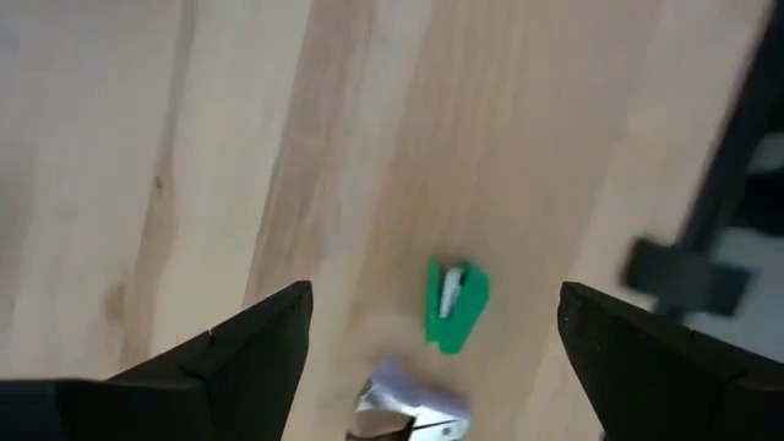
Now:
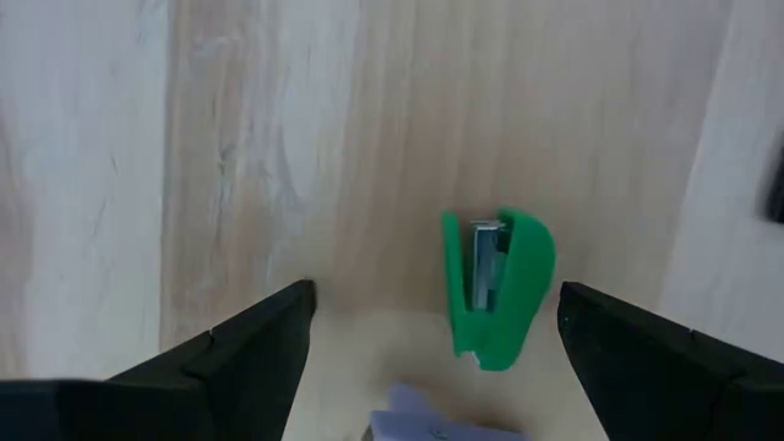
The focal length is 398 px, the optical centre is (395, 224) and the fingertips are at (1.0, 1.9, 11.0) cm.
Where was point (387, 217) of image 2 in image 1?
[396, 251]
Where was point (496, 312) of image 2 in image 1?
[453, 319]
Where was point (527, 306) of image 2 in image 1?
[470, 317]
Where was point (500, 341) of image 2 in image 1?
[453, 336]
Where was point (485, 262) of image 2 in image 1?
[451, 288]
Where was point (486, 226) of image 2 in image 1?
[455, 268]
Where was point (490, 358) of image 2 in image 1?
[447, 346]
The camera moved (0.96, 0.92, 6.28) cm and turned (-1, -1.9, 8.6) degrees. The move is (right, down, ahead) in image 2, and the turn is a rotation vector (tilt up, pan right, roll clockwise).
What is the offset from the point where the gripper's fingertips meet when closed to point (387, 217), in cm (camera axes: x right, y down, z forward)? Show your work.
Same point in image 1: (396, 251)
Lens distortion: small
With the camera's turn undone = (396, 251) rotated by (1, 1.9, -8.6) degrees = (413, 243)
Disparity in x = 413 − 387 = 26 px
Pixels from centre = 413 − 395 = 18 px
Depth = (focal length × move right − pixels from centre × move ahead) ÷ disparity = (398 × 0.96 − 18 × 6.28) ÷ 26 = (382.08 − 113.04) ÷ 26 = 269.04 ÷ 26 = 10.3 cm
Right of the camera = (x − centre x) × depth ÷ focal length = (387 − 395) × 10.3 ÷ 398 = -0.2 cm
Down from the camera = (y − centre y) × depth ÷ focal length = (217 − 224) × 10.3 ÷ 398 = -0.2 cm
Offset = (right, down, depth) − fingertips = (-0.2, -0.2, 10.3) − (1.0, 1.9, 11.0) = (-1.2, -2.1, -0.7) cm
Is that point where the fingertips would close? no
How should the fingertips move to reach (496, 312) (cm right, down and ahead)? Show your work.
Same point in image 1: (453, 319)
Lens distortion: small
With the camera's turn undone = (453, 319) rotated by (1, 1.9, -8.6) degrees = (479, 302)
Disparity in x = 479 − 496 = -17 px
Pixels from centre = 479 − 395 = 84 px
Depth = (focal length × move right − pixels from centre × move ahead) ÷ disparity = (398 × 0.96 − 84 × 6.28) ÷ (-17) = (382.08 − 527.52) ÷ (-17) = -145.44 ÷ (-17) = 8.6 cm
Right of the camera = (x − centre x) × depth ÷ focal length = (496 − 395) × 8.6 ÷ 398 = 2.2 cm
Down from the camera = (y − centre y) × depth ÷ focal length = (312 − 224) × 8.6 ÷ 398 = 1.9 cm
Offset = (right, down, depth) − fingertips = (2.2, 1.9, 8.6) − (1.0, 1.9, 11.0) = (1.2, 0.0, -2.4) cm
Is that point where the fingertips would close? yes
